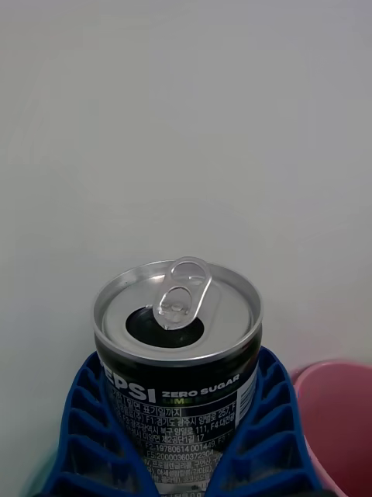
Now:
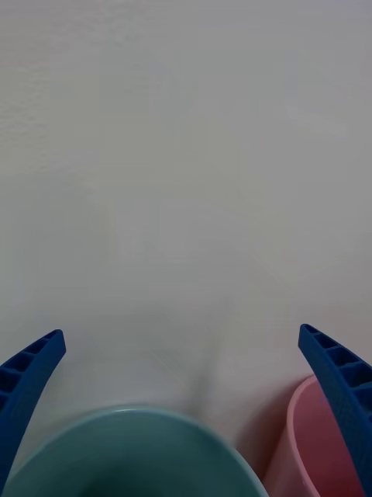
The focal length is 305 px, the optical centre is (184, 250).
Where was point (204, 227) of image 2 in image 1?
[212, 229]
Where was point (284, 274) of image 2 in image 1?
[285, 270]
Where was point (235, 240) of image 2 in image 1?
[240, 240]
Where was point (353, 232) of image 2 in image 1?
[346, 230]
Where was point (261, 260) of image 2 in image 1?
[264, 258]
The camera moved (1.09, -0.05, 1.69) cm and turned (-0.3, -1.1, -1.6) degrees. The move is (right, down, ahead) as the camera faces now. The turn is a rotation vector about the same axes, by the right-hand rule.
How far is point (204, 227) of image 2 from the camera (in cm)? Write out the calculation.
Match in image 1: (212, 229)
Lens distortion: small
With the camera's turn undone = (212, 229) rotated by (0.3, 1.1, 1.6) degrees = (219, 228)
Disparity in x = 219 − 204 = 15 px
Pixels from centre = 219 − 184 = 35 px
Depth = (focal length × move right − pixels from centre × move ahead) ÷ disparity = (305 × 1.09 − 35 × 1.69) ÷ 15 = (332.45 − 59.15) ÷ 15 = 273.3 ÷ 15 = 18.2 cm
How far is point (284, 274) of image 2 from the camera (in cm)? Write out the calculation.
Match in image 1: (285, 270)
Lens distortion: small
With the camera's turn undone = (285, 270) rotated by (0.3, 1.1, 1.6) degrees = (291, 271)
Disparity in x = 291 − 284 = 7 px, too small to triangulate
Depth ≈ 21.4 cm
